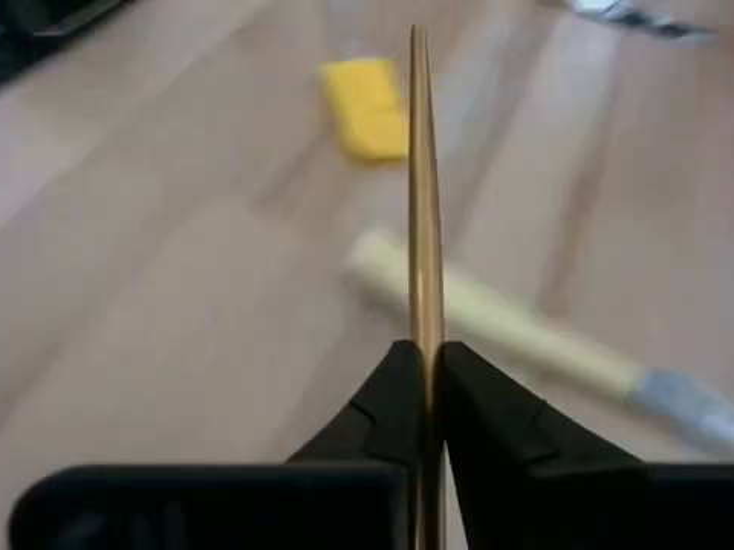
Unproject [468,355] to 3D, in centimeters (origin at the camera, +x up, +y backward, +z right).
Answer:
(-1.6, -9.7, 2.0)

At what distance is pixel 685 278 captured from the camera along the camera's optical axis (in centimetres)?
21.6

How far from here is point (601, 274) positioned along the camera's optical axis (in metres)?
0.21

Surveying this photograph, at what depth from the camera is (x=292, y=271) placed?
176 mm

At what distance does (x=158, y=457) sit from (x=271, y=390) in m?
0.04

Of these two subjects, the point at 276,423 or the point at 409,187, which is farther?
the point at 409,187

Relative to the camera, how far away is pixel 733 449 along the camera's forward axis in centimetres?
17.4

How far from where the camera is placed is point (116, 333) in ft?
0.50

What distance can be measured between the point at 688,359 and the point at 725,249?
0.07m

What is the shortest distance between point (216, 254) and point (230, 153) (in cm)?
4.7

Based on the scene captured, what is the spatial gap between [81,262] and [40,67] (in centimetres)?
9.4

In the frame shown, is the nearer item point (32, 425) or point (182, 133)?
point (32, 425)

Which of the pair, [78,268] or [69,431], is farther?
[78,268]

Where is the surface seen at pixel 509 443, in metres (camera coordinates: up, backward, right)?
(-0.021, -0.063, 0.018)

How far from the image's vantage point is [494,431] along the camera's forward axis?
0.07 m

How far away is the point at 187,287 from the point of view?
0.540 feet

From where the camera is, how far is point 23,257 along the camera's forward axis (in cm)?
15.9
